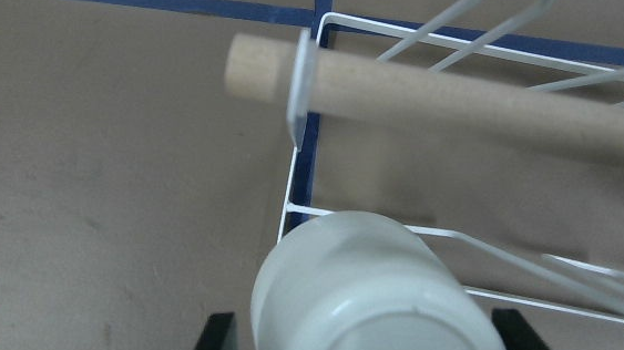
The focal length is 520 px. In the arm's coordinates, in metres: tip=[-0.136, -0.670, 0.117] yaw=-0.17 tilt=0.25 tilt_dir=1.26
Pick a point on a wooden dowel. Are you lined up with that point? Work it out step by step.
Wooden dowel: at (432, 95)
Where the gripper would land: (361, 330)
Error right in the picture ≈ 0.010 m
Error up in the picture ≈ 0.060 m
Picture right, in the arm's axes = (cos(yaw), sin(yaw)) = (cos(-0.17), sin(-0.17)) = (0.986, -0.169)
Picture up, in the arm's axes = (-sin(yaw), cos(yaw)) = (0.169, 0.986)
Move = error right * picture right + error up * picture up = 0.010 * (0.986, -0.169) + 0.060 * (0.169, 0.986) = (0.020, 0.057) m
Goal = tip + move = (-0.136, -0.670) + (0.020, 0.057) = (-0.116, -0.613) m
Length of the move = sqrt(0.020^2 + 0.057^2) = 0.060 m
Lined up (within 0.02 m)? 0.060 >= 0.02, so no
